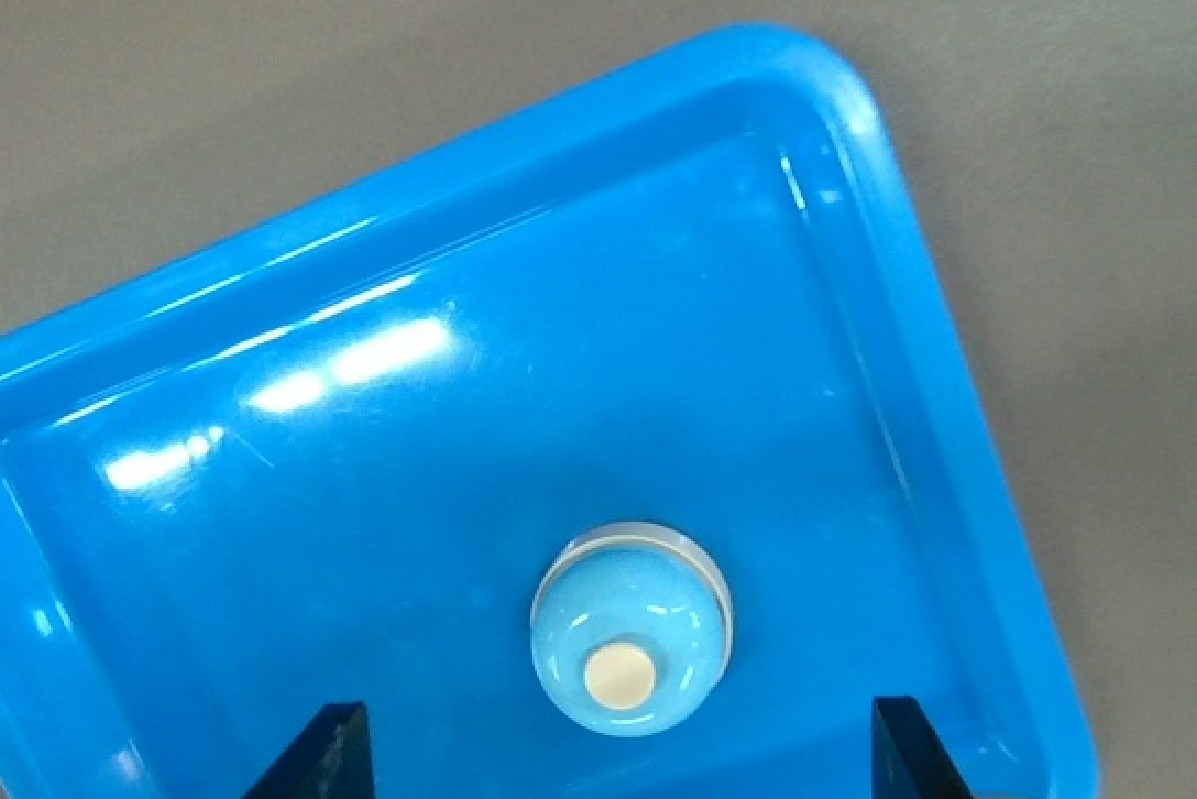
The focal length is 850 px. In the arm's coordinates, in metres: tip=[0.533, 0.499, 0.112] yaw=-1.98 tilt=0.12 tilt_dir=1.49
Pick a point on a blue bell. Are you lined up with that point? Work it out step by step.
Blue bell: pixel (632, 628)
Where the gripper would land: (672, 557)
Gap right in the picture ≈ -0.011 m
Gap up in the picture ≈ -0.016 m
Picture right, in the arm's axes = (cos(yaw), sin(yaw)) = (cos(-1.98), sin(-1.98)) = (-0.398, -0.917)
Picture up, in the arm's axes = (-sin(yaw), cos(yaw)) = (0.917, -0.398)
Move = gap right × picture right + gap up × picture up = -0.011 × (-0.398, -0.917) + (-0.016) × (0.917, -0.398) = (-0.010, 0.016) m
Target = tip + move = (0.533, 0.499) + (-0.010, 0.016) = (0.523, 0.515) m
Length of the move = √((-0.010)² + 0.016²) = 0.019 m
Lined up (within 0.02 m)? 0.019 < 0.02, so yes
